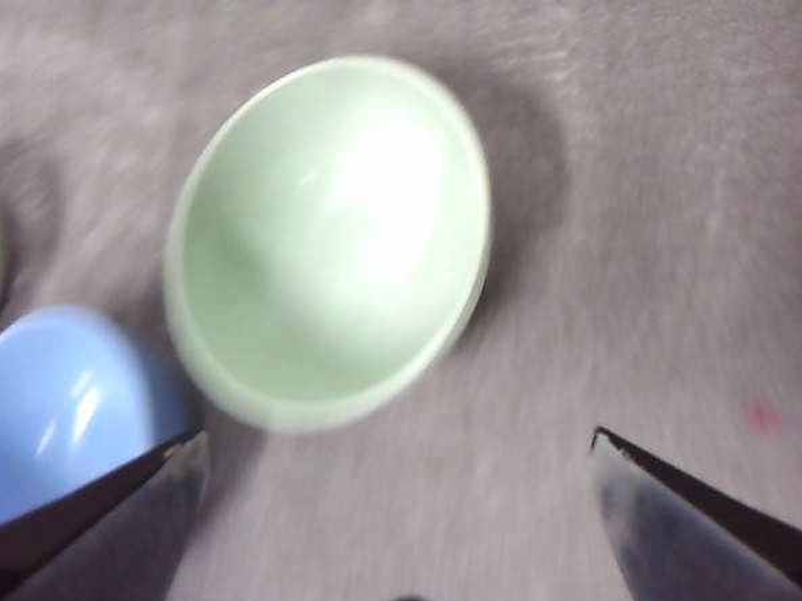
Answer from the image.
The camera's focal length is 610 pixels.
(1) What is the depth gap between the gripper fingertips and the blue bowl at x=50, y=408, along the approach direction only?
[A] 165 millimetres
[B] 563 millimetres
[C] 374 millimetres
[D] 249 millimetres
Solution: [A]
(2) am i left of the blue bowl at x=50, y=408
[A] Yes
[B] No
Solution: [B]
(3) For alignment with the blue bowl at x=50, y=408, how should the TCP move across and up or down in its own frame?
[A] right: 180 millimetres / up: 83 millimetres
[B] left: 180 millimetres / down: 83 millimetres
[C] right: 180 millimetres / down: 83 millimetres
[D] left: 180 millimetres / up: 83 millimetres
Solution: [B]
